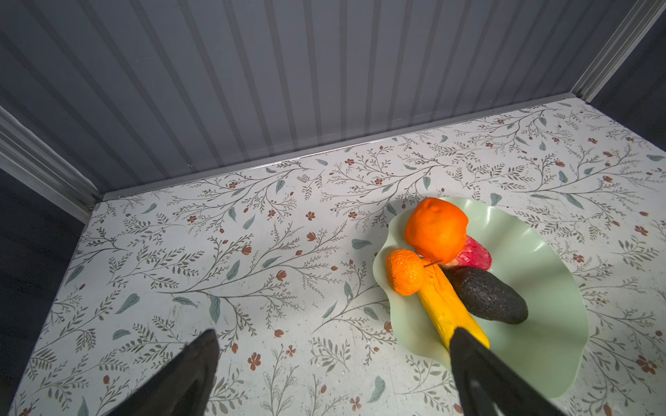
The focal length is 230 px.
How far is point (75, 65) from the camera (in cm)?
33.6
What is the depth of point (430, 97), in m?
0.533
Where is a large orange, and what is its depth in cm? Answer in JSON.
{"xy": [435, 231], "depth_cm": 27.4}
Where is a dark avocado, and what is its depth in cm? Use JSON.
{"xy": [491, 301], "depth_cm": 27.3}
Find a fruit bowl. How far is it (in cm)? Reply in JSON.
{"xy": [539, 347], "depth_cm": 25.5}
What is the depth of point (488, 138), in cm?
50.9
